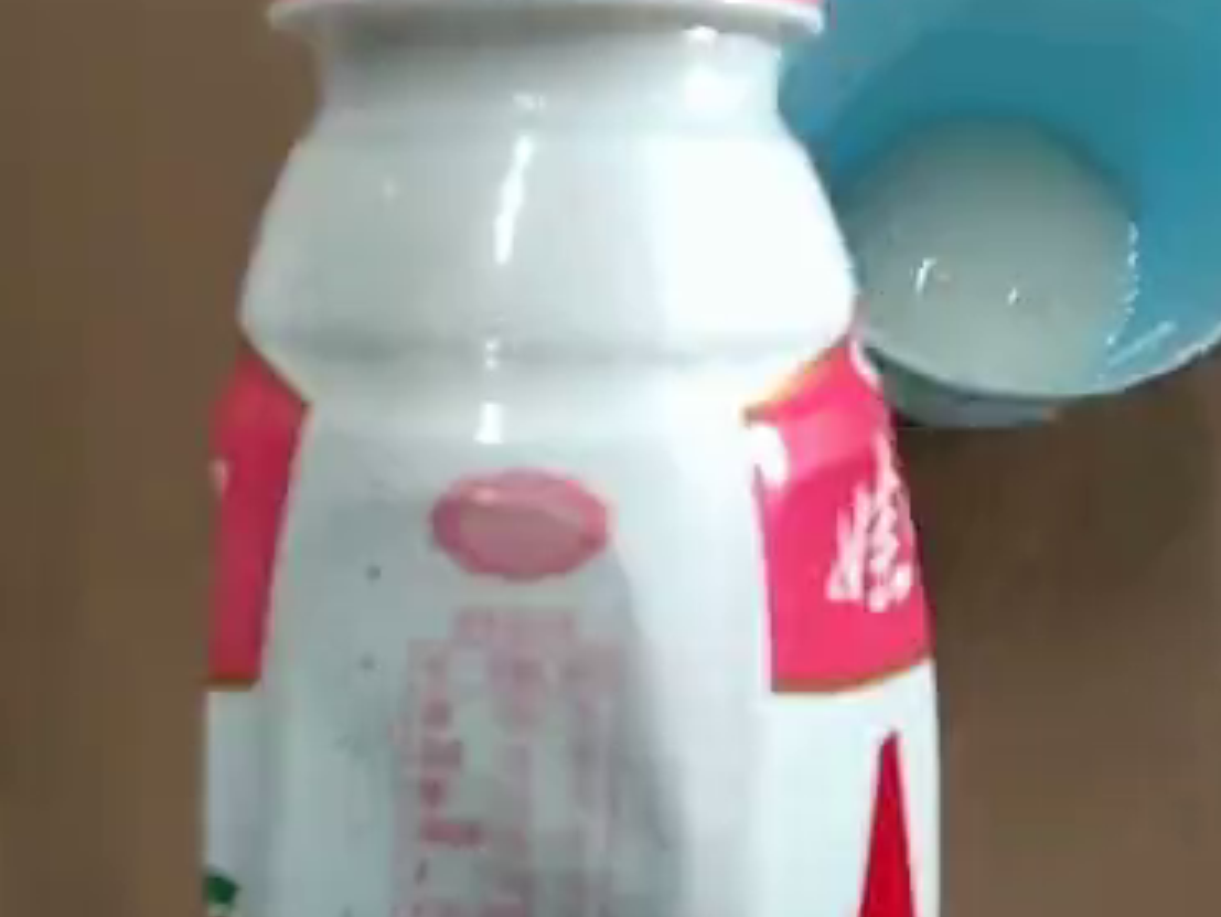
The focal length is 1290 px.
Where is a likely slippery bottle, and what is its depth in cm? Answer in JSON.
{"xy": [574, 766], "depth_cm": 8.4}
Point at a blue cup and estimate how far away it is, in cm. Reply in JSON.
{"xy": [1063, 4], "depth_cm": 20.8}
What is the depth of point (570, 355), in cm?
8.4
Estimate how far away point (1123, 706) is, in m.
0.239
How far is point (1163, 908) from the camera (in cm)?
23.2
